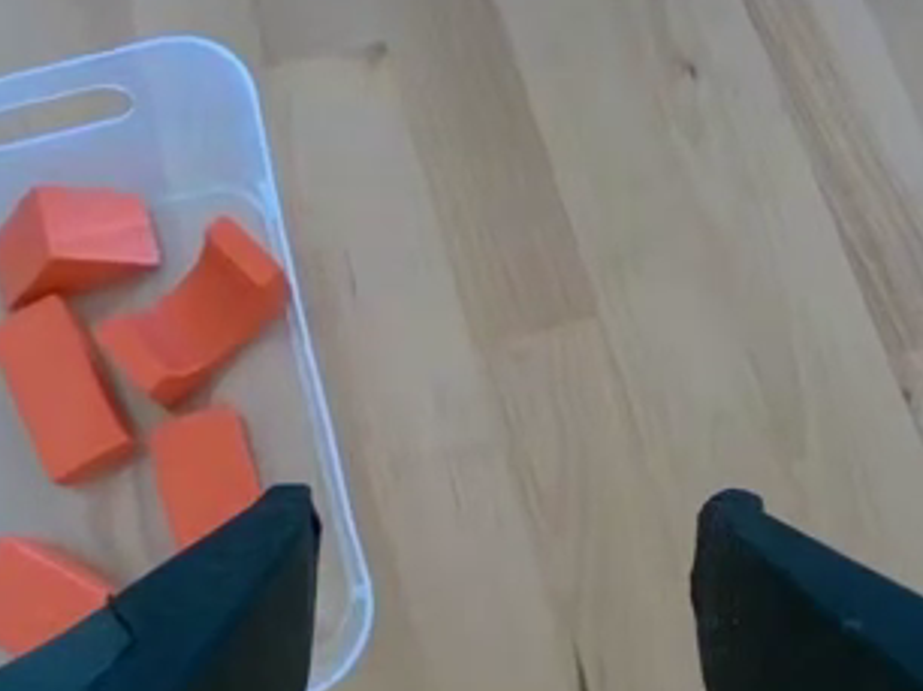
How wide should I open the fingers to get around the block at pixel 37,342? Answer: About 3.0 cm
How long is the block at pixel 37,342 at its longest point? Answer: About 6.4 cm
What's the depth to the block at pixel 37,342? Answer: About 33.9 cm
